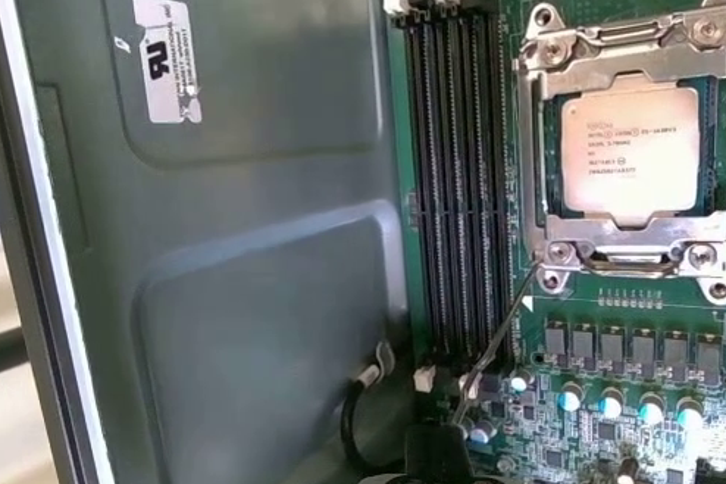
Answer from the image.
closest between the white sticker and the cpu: the white sticker
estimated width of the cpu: 4.3 cm
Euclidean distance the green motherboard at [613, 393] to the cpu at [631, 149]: 9.1 cm
